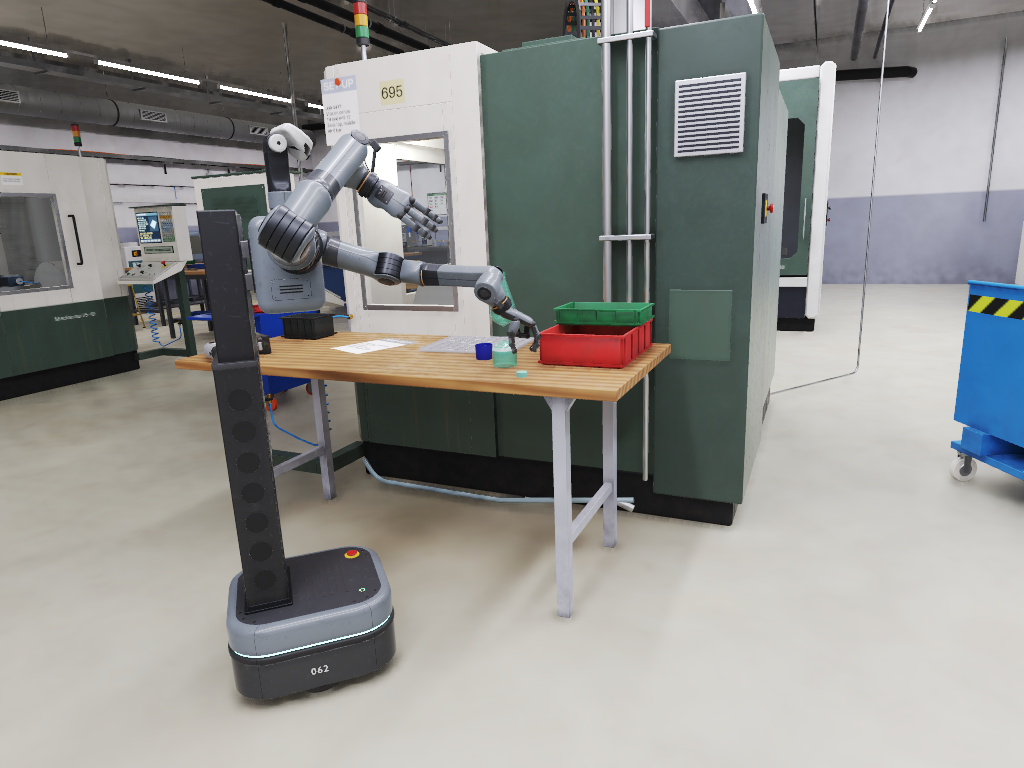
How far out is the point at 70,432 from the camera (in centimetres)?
460.4

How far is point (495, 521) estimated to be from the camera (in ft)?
9.71

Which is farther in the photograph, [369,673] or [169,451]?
[169,451]

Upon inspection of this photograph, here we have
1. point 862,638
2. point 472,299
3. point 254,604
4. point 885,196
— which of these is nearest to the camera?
point 254,604

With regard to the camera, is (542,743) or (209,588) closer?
(542,743)

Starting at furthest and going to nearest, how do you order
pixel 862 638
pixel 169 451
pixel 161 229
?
1. pixel 161 229
2. pixel 169 451
3. pixel 862 638

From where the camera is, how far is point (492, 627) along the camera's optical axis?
218.4cm

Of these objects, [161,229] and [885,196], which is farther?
[885,196]

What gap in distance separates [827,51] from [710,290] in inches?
428.45

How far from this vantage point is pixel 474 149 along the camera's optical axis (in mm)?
2867

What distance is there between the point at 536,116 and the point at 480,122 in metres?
0.25

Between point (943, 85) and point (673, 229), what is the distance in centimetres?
1086.8

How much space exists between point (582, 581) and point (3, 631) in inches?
78.84

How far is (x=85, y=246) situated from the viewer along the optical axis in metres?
6.08

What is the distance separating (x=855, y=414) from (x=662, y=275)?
2372mm

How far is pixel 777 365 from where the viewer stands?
5740 millimetres

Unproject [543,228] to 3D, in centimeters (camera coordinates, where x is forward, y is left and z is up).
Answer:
(284.1, -13.4, 66.2)

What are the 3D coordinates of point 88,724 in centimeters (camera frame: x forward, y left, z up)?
(182.2, 115.7, -93.0)

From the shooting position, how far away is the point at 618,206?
2687 millimetres

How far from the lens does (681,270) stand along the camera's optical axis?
2622 millimetres

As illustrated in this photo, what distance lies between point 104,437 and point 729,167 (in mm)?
4211

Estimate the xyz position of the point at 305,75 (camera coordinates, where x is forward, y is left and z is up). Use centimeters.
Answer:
(1219.7, 377.6, 564.1)

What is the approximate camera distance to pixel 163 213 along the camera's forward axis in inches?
243.94
